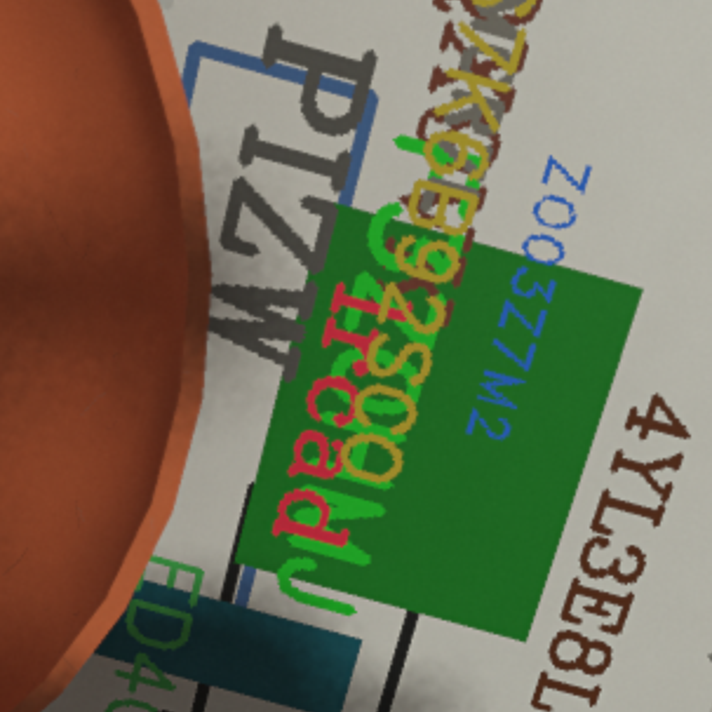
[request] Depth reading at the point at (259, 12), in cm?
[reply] 18.1cm
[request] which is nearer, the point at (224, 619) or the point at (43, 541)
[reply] the point at (43, 541)
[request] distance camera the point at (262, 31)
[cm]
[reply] 18.2cm
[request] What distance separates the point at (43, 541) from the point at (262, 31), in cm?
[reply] 9.0cm
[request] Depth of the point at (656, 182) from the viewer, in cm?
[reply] 18.2cm
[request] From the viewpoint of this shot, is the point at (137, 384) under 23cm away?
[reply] yes
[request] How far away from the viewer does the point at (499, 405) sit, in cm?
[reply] 19.6cm
